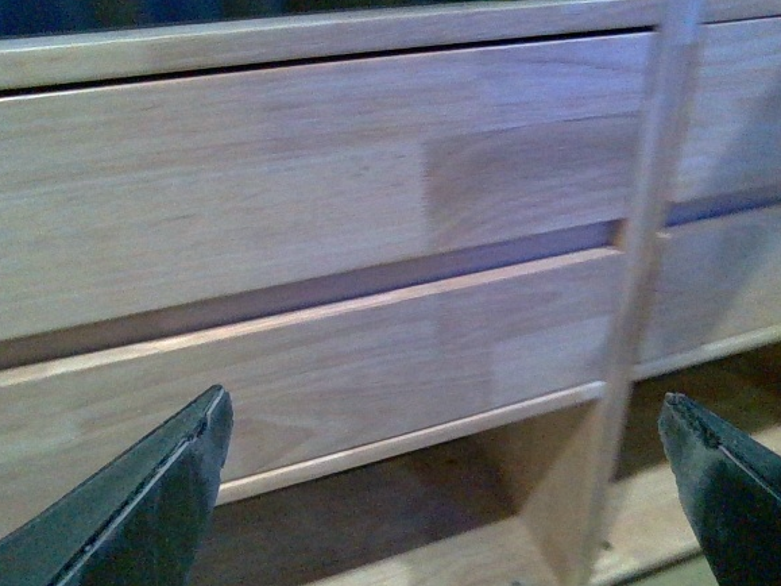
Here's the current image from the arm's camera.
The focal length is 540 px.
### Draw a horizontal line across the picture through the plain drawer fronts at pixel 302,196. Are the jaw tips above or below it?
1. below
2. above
1. below

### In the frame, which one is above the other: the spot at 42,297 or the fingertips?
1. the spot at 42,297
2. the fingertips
1. the spot at 42,297

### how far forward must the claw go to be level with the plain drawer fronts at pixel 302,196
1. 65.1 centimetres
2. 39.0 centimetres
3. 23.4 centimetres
3. 23.4 centimetres

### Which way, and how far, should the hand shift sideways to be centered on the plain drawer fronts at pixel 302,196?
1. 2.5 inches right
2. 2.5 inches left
2. 2.5 inches left

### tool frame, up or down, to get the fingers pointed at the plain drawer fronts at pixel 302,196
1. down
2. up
1. down

